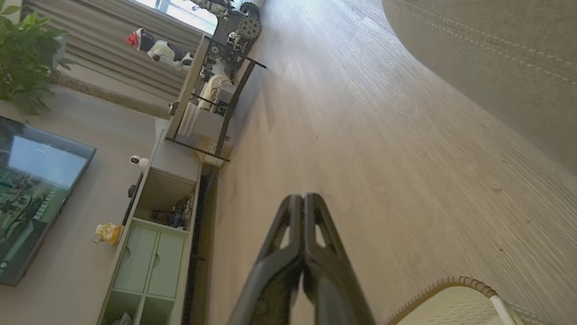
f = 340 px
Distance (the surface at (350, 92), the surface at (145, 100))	252.6 centimetres
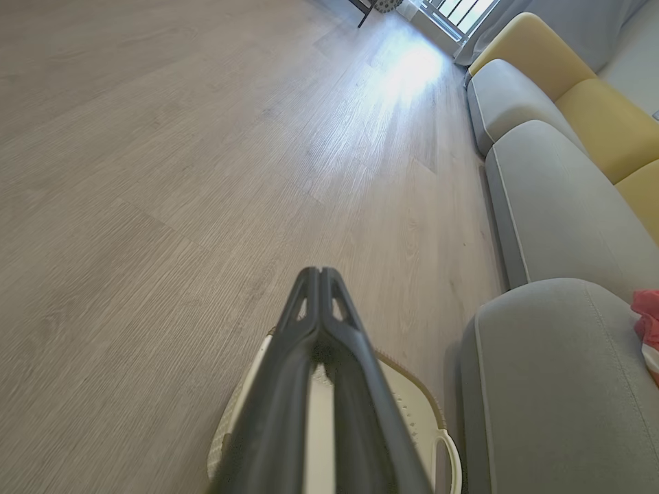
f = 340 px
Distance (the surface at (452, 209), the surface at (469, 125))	113.2 centimetres
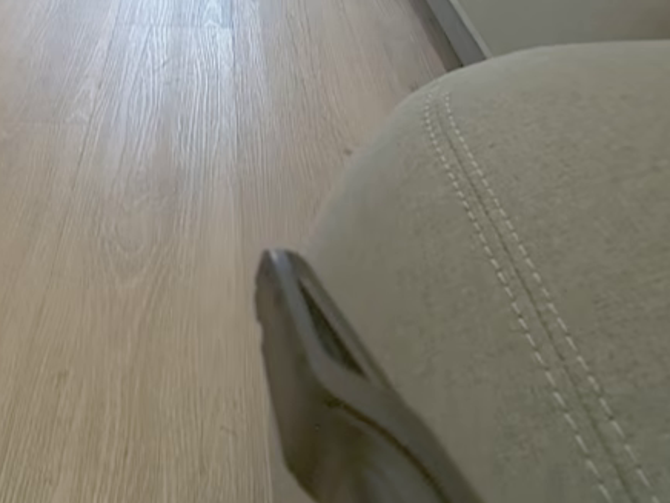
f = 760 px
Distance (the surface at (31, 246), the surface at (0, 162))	15.8 centimetres
